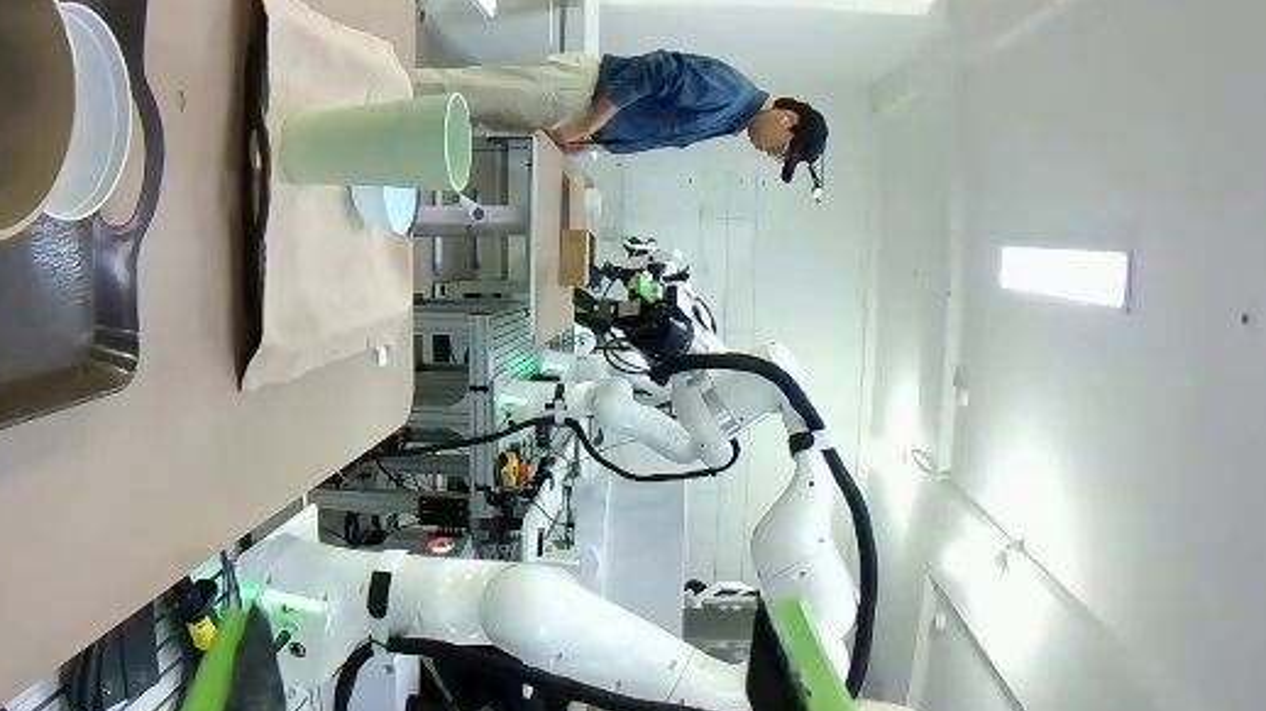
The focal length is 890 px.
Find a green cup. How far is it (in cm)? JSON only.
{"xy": [411, 140], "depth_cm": 71.5}
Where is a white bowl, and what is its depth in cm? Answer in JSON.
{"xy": [101, 125], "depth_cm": 43.0}
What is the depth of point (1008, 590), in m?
2.816
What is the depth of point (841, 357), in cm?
488.4
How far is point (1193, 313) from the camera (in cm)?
186.7
